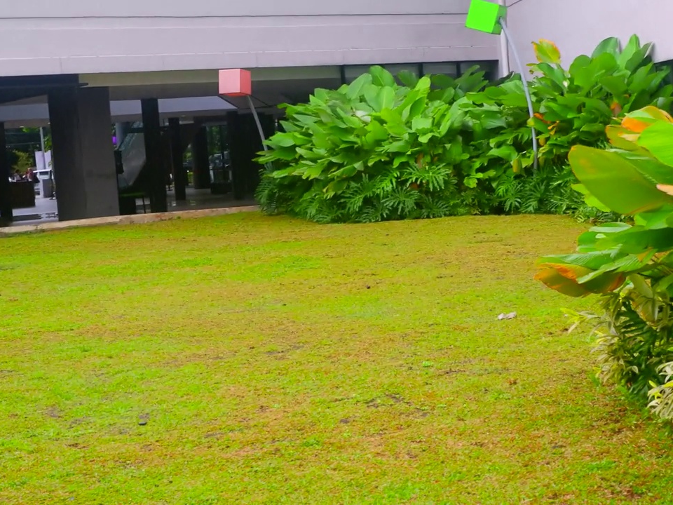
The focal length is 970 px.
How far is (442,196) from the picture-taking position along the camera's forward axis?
13256 mm

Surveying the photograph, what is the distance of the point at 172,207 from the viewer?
20.5 m

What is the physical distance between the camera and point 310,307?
690 cm

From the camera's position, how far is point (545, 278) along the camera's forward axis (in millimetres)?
3613

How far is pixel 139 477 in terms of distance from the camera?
3.50 meters

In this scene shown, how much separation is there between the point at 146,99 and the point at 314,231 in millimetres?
8568

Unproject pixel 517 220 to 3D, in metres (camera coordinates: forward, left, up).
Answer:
(11.97, -2.22, 0.39)

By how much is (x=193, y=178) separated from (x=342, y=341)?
16.3 m

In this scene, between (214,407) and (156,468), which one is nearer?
(156,468)

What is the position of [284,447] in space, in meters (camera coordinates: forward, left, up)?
(3.74, 0.20, -0.75)

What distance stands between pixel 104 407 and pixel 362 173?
31.3 ft

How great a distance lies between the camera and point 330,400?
4360 mm

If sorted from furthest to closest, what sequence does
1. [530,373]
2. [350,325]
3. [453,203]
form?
[453,203] → [350,325] → [530,373]

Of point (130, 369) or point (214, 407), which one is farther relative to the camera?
point (130, 369)

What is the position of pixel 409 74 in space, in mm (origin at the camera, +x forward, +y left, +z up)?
(16824, -1258, 3083)

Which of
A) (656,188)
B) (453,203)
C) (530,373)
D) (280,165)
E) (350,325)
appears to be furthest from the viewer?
(280,165)

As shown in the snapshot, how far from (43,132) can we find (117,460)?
1684 cm

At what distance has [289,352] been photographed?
5426mm

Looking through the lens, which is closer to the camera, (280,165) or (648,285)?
(648,285)

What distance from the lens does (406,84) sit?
16.9 m

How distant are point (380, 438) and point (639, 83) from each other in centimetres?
1061

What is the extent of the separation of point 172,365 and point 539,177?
29.2 feet

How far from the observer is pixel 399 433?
3830 mm
